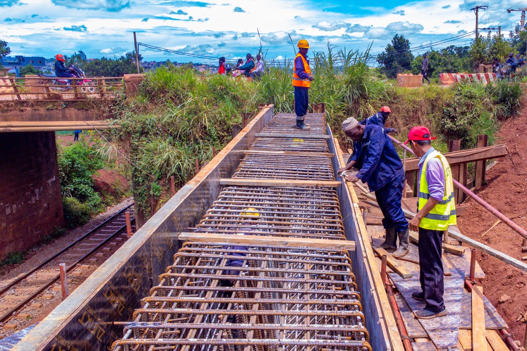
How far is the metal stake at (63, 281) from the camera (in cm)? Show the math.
Opposite edges: (62, 262), (64, 298)
Physical size: about 36.2 cm
Apparent size = sqrt((64 - 62)^2 + (298 - 262)^2) = 36 px
Focal length: about 400 px
Depth = focal length * physical size / apparent size = 400 * 36.2 / 36 = 402.2 cm
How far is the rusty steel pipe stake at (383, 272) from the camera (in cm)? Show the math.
Opposite edges: (385, 254), (383, 286)
Physical size: about 26.9 cm
Apparent size = sqrt((385 - 383)^2 + (286 - 254)^2) = 32 px
Depth = focal length * physical size / apparent size = 400 * 26.9 / 32 = 336.2 cm
